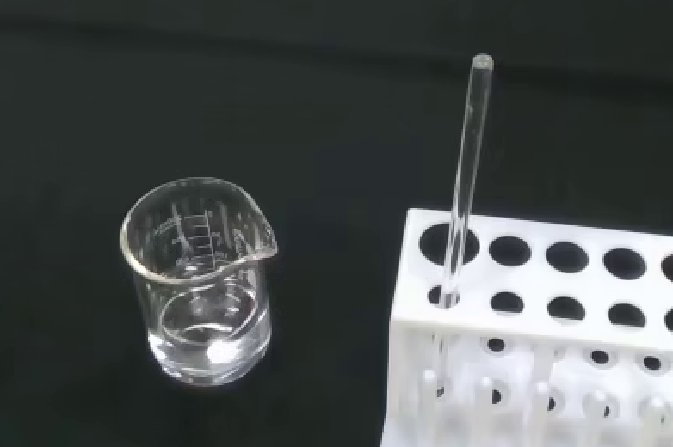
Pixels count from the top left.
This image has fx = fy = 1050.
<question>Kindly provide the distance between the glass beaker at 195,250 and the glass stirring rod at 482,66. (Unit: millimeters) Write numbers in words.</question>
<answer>two hundred fifty-four millimetres</answer>
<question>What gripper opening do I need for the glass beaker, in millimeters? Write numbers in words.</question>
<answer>sixty millimetres</answer>
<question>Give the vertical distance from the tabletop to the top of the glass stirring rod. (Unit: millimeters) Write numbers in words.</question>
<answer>two hundred forty-five millimetres</answer>
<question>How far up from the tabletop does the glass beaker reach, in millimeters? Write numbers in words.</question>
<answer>ninety-seven millimetres</answer>
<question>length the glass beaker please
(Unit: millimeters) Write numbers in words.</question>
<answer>one hundred ten millimetres</answer>
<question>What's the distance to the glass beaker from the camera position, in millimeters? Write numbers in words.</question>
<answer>five hundred seventy-one millimetres</answer>
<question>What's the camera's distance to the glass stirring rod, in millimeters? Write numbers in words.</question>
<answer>three hundred eighty-five millimetres</answer>
